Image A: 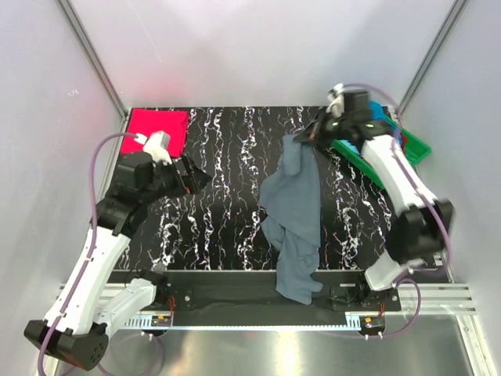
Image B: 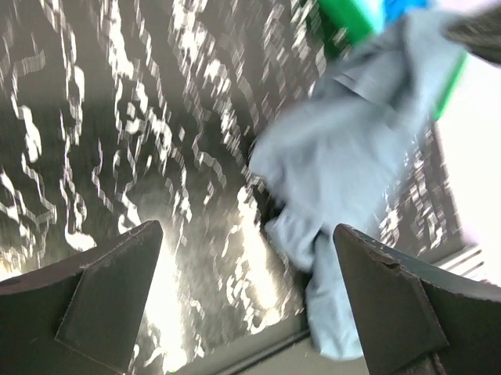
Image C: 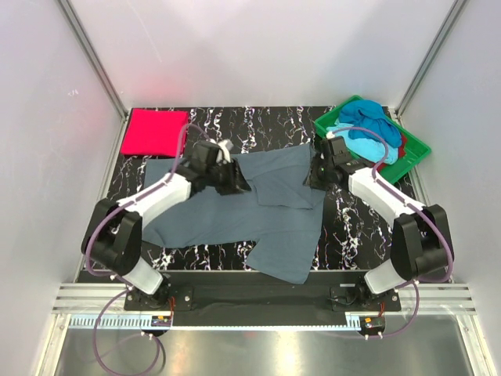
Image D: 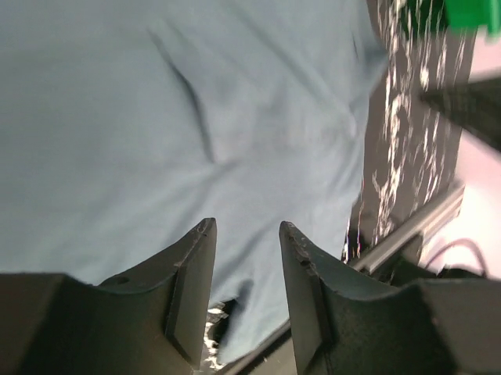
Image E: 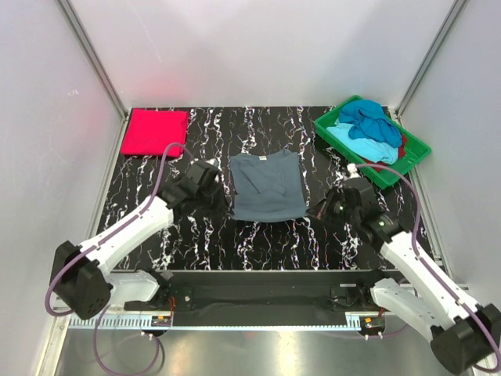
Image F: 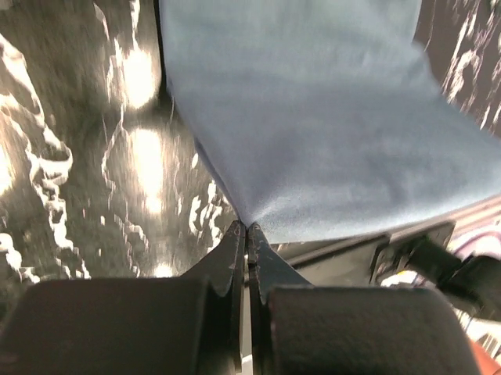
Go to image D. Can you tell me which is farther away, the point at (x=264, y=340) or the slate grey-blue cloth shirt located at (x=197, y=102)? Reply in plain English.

the point at (x=264, y=340)

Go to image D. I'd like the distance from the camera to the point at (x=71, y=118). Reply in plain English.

Roughly 7.2 in from the viewpoint.

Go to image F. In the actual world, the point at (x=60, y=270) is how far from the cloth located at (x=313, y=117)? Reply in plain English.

Straight line: 9.2 in.

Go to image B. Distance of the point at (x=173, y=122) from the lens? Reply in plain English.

16.2 in.

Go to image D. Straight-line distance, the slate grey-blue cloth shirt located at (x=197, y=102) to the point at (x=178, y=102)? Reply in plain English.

About 0.6 in, straight-line.

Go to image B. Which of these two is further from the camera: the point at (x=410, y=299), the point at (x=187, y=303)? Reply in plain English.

The point at (x=187, y=303).

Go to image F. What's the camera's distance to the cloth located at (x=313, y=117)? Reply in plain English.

It's 9.5 in away.

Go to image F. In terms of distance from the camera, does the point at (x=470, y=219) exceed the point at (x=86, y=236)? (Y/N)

Y

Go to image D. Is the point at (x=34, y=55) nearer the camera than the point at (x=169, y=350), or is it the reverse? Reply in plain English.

Looks like the point at (x=169, y=350).

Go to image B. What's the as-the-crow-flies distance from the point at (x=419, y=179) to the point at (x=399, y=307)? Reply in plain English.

Roughly 26.9 in in a straight line.

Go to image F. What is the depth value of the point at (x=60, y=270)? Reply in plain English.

Close to 9.5 in.

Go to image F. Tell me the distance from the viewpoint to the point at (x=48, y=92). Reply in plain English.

The depth is 7.5 in.

